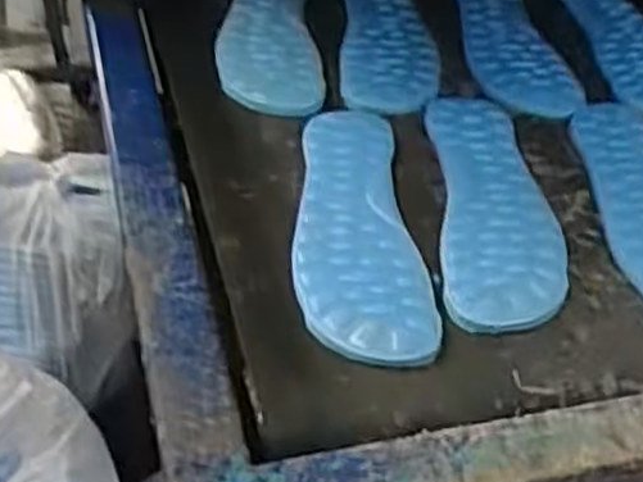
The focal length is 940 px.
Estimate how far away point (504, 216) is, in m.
0.648
